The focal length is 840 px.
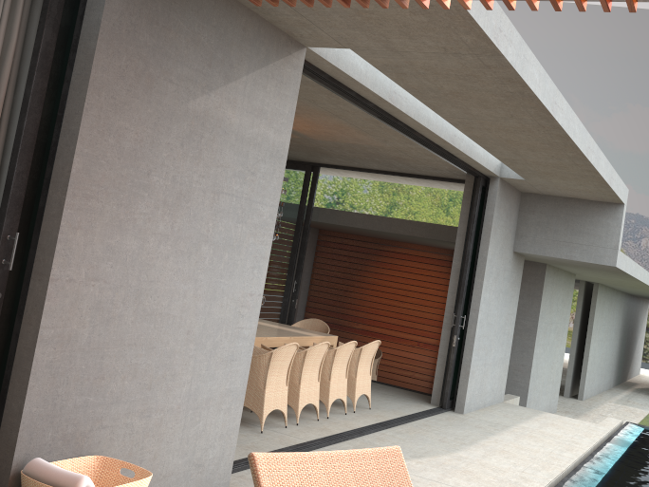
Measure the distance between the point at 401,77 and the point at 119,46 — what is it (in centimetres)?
289

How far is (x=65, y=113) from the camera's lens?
168 inches

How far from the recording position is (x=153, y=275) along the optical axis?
4.96m

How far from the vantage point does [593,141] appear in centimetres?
921

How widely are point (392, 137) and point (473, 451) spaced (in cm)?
358

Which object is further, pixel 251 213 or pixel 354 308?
pixel 354 308

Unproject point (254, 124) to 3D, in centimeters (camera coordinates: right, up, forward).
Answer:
(-48, 82, 572)

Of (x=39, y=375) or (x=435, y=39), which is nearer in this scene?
(x=39, y=375)

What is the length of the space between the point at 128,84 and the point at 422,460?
17.0ft

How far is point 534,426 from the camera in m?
11.7

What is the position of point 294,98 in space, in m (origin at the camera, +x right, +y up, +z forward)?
(-0.22, 1.08, 6.16)

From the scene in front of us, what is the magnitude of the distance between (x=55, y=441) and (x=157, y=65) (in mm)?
2106

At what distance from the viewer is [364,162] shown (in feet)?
41.5

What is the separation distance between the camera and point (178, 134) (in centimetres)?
496

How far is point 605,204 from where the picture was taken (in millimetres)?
12421

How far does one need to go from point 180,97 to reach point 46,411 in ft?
6.26

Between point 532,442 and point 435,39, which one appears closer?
point 435,39

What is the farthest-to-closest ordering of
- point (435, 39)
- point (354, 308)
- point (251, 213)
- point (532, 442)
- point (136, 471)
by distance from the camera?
1. point (354, 308)
2. point (532, 442)
3. point (251, 213)
4. point (435, 39)
5. point (136, 471)

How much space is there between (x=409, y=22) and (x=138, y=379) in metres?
2.72

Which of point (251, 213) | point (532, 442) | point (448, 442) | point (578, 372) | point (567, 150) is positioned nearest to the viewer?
point (251, 213)

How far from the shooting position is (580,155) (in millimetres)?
8880

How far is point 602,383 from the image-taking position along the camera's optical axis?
81.9ft

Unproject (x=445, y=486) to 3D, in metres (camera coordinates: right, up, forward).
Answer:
(1.03, -2.07, 7.39)
